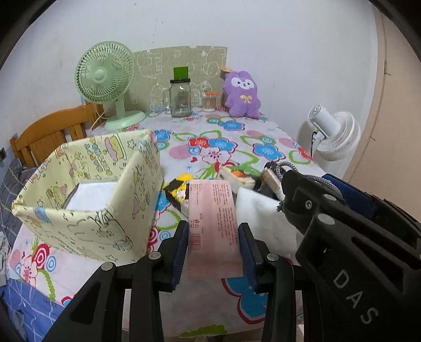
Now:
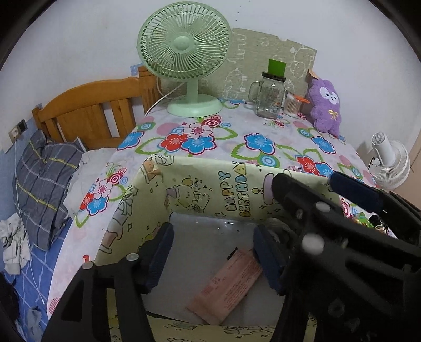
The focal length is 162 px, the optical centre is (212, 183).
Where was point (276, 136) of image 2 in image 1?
[179, 128]
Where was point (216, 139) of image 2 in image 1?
hidden
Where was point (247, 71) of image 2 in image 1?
[166, 83]
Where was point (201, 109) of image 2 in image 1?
[126, 121]
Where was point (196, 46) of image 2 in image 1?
[109, 74]
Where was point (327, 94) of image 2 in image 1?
[239, 82]
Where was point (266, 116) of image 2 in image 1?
[179, 116]
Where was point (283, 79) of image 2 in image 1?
[188, 80]
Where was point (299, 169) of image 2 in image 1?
[185, 145]
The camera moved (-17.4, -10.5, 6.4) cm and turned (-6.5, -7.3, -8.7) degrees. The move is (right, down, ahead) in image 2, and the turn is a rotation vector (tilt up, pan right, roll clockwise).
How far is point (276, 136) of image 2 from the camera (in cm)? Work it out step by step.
Same point in image 1: (179, 128)
Lens distortion: too large to triangulate
Depth ≈ 37.8 cm
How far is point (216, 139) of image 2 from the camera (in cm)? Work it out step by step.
Same point in image 1: hidden, so can't triangulate
Depth ≈ 34.9 cm
